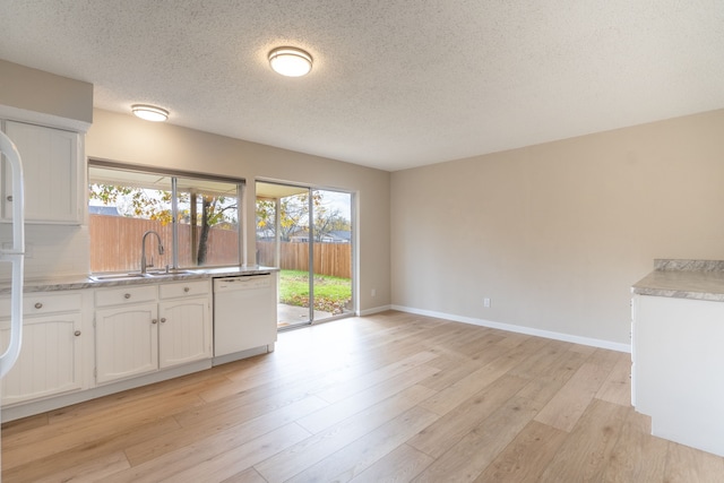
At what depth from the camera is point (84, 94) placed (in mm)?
2607

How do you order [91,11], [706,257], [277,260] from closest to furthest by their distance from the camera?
[91,11] < [706,257] < [277,260]

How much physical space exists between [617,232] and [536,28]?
2.73 meters

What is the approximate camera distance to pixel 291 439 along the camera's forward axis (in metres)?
2.08

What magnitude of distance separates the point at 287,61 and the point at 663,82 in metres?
2.89

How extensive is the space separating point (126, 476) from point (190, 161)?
9.62 ft

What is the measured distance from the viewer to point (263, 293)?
3.60 meters

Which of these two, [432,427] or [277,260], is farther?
[277,260]

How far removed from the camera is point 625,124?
11.7 ft

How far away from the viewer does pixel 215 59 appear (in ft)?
7.52

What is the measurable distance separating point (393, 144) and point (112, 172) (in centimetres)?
307

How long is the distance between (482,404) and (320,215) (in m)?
3.43

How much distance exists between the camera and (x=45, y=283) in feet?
8.05

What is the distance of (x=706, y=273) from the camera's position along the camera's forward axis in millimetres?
3010

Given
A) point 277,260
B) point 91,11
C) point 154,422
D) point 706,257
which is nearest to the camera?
point 91,11

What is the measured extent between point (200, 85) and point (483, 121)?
2.68m

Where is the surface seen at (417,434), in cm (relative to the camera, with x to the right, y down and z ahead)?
(36, 125, 213)

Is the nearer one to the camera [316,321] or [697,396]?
[697,396]

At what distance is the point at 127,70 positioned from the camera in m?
2.44

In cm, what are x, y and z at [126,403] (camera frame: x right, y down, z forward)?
(-183, 125, 256)

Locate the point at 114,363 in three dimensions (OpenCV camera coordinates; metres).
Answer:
(-1.99, 0.98, 2.67)

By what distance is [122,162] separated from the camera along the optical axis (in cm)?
324

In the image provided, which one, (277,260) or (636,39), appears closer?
(636,39)
